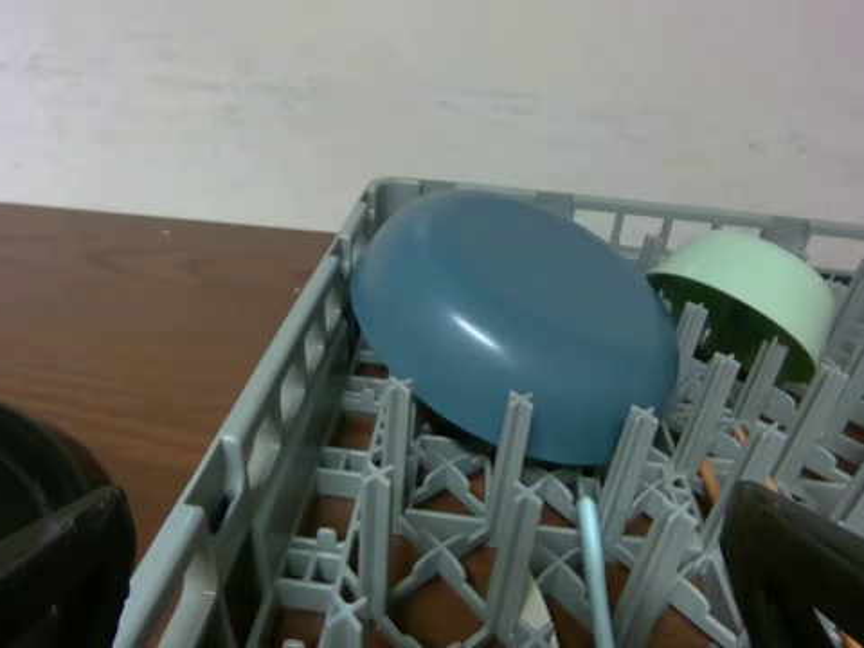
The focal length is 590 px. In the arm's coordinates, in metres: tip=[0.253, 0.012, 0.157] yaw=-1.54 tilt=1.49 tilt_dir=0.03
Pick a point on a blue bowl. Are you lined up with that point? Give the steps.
Blue bowl: pixel (513, 324)
Where the gripper would land, going straight down: below the picture
Error right in the picture ≈ 0.043 m
Error up in the picture ≈ 0.177 m
Picture right, in the arm's axes = (cos(yaw), sin(yaw)) = (cos(-1.54), sin(-1.54)) = (0.031, -1.000)
Picture up, in the arm's axes = (-sin(yaw), cos(yaw)) = (1.000, 0.031)
Move = error right × picture right + error up × picture up = 0.043 × (0.031, -1.000) + 0.177 × (1.000, 0.031) = (0.178, -0.038) m
Goal = tip + move = (0.253, 0.012) + (0.178, -0.038) = (0.431, -0.026) m
Length of the move = √(0.178² + (-0.038)²) = 0.182 m
Lined up (within 0.02 m)? 0.182 ≥ 0.02, so no
